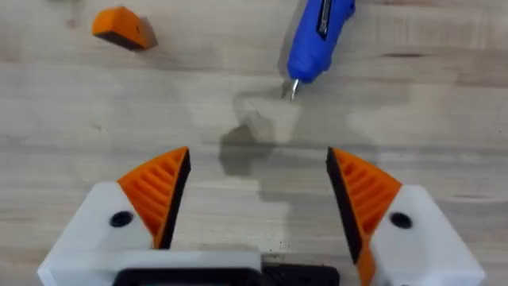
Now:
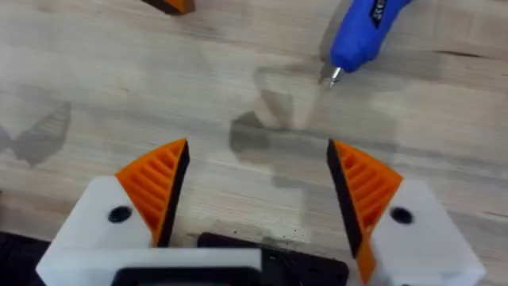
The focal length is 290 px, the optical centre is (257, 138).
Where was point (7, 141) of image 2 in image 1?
out of view
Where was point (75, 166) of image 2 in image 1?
[52, 211]
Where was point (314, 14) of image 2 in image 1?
[269, 36]
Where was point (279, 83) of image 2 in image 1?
[246, 102]
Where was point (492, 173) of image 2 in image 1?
[454, 159]
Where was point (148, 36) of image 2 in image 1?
[114, 73]
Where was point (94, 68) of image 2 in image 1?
[63, 110]
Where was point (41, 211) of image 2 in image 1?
[18, 265]
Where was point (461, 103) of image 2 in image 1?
[414, 99]
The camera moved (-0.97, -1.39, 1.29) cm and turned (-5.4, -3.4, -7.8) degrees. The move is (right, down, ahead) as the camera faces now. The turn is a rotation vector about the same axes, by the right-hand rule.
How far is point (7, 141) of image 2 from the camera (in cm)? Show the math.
Match in image 1: out of view, so can't triangulate
Depth by eye ≈ 39.8 cm
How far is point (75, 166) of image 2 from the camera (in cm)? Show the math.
Match in image 1: (52, 211)
Lens distortion: small
With the camera's turn undone = (52, 211) rotated by (5.4, 3.4, 7.8) degrees = (74, 155)
Disparity in y = 155 - 166 = -11 px
Pixels from centre = 155 - 138 = 17 px
Depth = (focal length × move down - pixels from centre × move ahead) / disparity = (290 × (-1.39) - 17 × 1.29) / (-11) = (-403.1 - 21.93) / (-11) = -425.03 / (-11) = 38.6 cm
